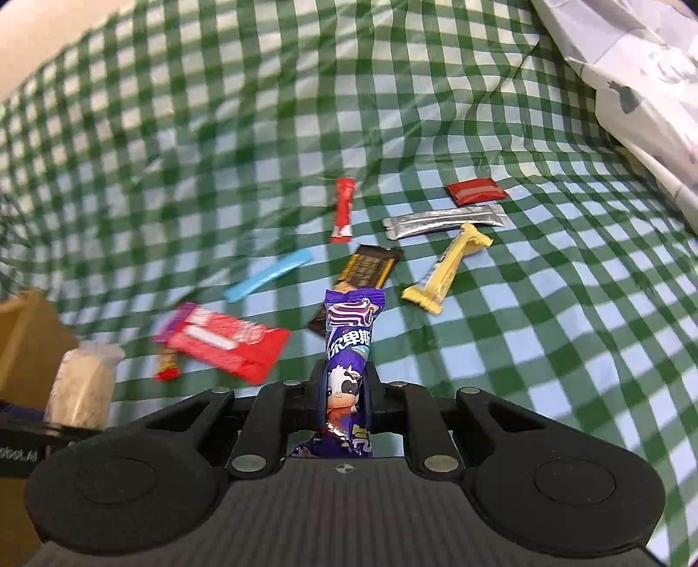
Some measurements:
Tell me the distance from the viewpoint to the spot at (305, 126). Measure in inches. Just the number. Answer: 15.8
What's the z-distance of the purple candy bar at pixel (349, 345) from the camera? Measure in inches. Just the number. Answer: 5.4
Determine whether the spot at (428, 76) is located at a distance greater than 8.5 inches from the camera. True or false? Answer: true
How far is the spot at (293, 31) from where the picture was taken? Measure in inches. Just the number. Answer: 13.9
the spot at (299, 186) further from lens than the spot at (317, 425)
True or false? Answer: true
Could you estimate how far the spot at (321, 13) is from the camera? Measure in inches. Just the number. Answer: 13.5
how far away is the spot at (279, 346) from the camera in this shot
Measure in inches. Just the number. Answer: 11.4
